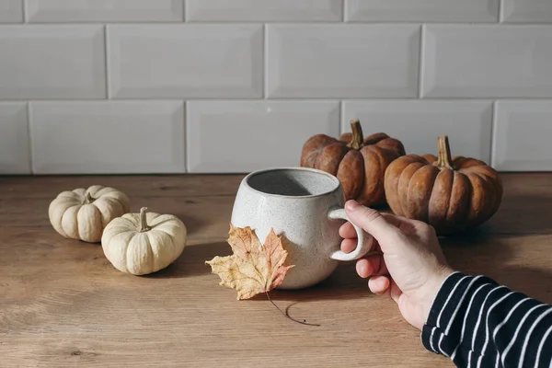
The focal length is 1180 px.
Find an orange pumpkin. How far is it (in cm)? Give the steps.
Location: (443, 189)
Edge pixels: (385, 181), (501, 198)
Span in the image = √((501 - 385)² + (198 - 181)²) = 117 px
Physical span ≈ 11.7 cm
Depth = focal length × physical span / span in the image = 1180 × 11.7 / 117 = 118.0 cm
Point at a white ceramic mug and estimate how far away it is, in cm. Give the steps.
Location: (299, 219)
Edge pixels: (251, 173), (339, 259)
Span in the image = √((339 - 251)² + (259 - 173)²) = 123 px
Physical span ≈ 10.8 cm
Depth = focal length × physical span / span in the image = 1180 × 10.8 / 123 = 103.6 cm
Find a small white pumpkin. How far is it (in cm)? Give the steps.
Location: (143, 241)
Edge pixels: (102, 247), (187, 235)
Span in the image = √((187 - 102)² + (247 - 235)²) = 86 px
Physical span ≈ 7.8 cm
Depth = focal length × physical span / span in the image = 1180 × 7.8 / 86 = 107.0 cm
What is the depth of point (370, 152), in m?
1.242
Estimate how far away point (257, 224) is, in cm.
102.6
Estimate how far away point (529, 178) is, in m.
1.415
